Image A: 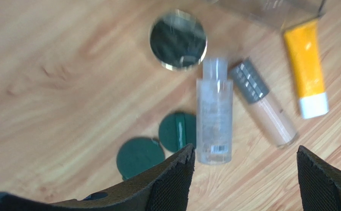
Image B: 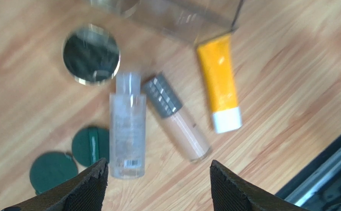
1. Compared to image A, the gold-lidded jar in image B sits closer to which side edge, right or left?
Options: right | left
left
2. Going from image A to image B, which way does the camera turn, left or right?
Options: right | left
right
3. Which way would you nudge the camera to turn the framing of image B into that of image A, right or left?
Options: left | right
left
